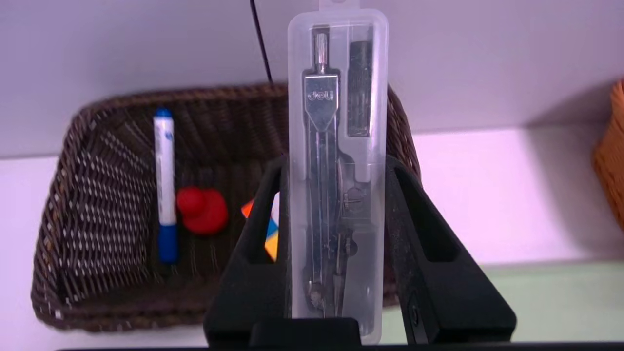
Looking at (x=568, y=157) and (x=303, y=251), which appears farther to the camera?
(x=568, y=157)

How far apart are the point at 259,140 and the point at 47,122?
22.6cm

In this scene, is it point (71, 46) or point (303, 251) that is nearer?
point (303, 251)

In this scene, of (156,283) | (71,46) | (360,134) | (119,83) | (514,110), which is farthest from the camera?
(514,110)

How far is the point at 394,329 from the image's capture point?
29.3 cm

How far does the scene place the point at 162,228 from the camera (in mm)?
298

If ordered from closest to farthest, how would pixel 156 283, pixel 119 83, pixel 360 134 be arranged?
pixel 360 134 → pixel 119 83 → pixel 156 283

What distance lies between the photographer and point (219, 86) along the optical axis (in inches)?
11.54

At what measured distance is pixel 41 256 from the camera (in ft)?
0.778

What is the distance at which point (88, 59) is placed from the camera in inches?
10.13

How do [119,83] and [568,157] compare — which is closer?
[119,83]

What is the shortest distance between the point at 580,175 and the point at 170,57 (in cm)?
45.2

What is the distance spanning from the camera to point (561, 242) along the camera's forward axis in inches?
12.88

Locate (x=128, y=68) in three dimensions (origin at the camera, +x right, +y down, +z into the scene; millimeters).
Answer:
(-156, -90, 269)

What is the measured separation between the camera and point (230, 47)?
9.94 inches

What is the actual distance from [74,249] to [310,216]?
239 mm

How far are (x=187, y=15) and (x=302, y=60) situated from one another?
160mm

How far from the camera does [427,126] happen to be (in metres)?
0.371

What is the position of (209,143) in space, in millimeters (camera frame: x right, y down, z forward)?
(-106, -32, 336)

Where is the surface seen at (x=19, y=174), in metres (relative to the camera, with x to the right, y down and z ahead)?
(-0.359, 0.002, 0.387)

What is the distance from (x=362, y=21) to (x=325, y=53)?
1.6cm

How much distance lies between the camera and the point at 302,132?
11.4cm

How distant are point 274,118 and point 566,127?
36.0 centimetres
